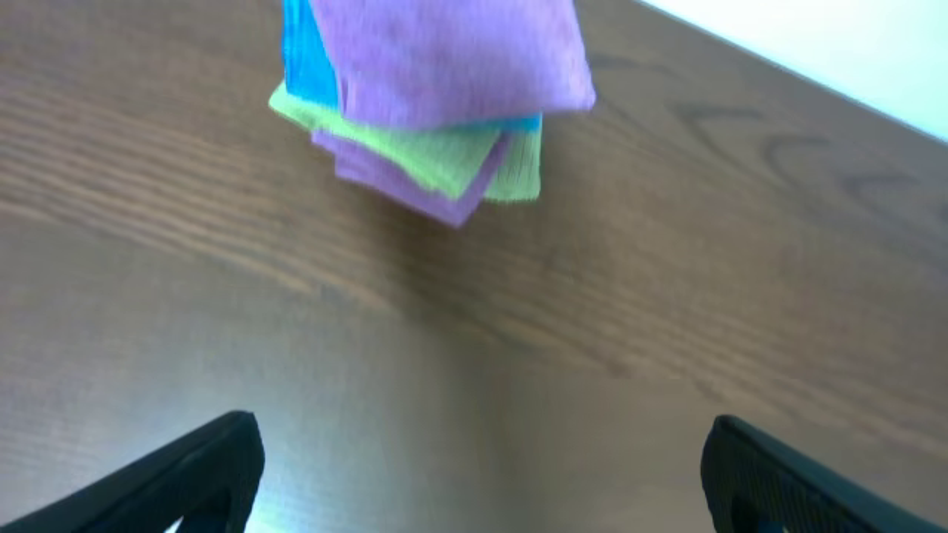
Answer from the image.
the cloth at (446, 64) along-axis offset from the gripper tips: 20.0 centimetres.
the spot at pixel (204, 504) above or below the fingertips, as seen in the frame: Below.
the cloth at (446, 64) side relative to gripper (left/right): Left.
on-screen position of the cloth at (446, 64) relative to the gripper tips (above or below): Above.
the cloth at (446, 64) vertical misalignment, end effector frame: Up: 5.7 centimetres.
